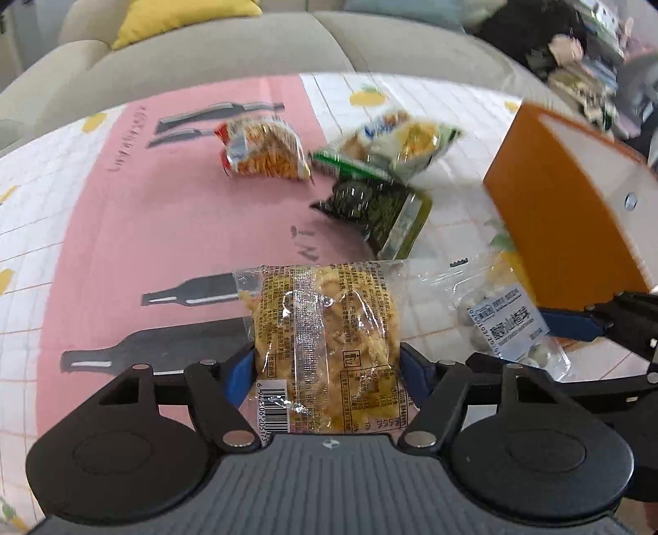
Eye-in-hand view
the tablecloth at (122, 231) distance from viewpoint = 241 mm
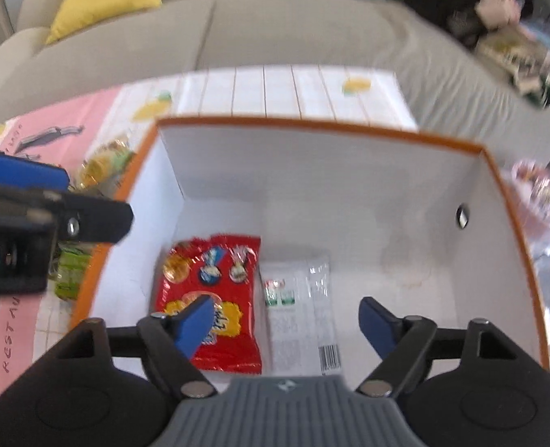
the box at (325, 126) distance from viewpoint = 231 mm
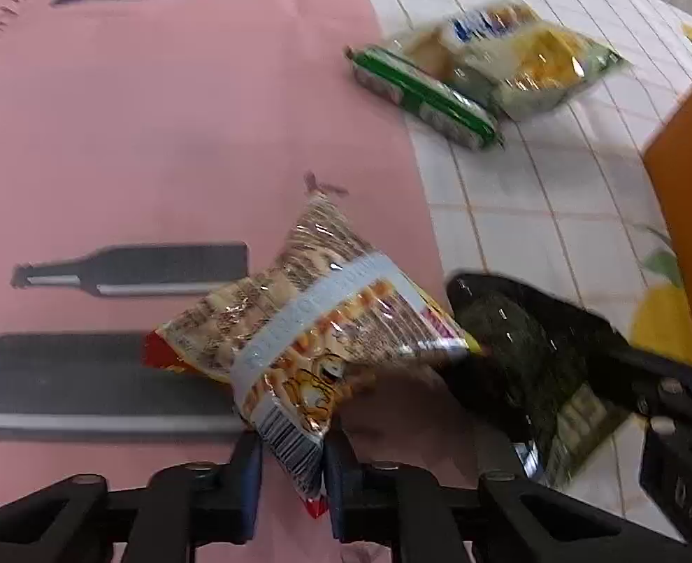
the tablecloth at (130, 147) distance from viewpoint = 226 mm
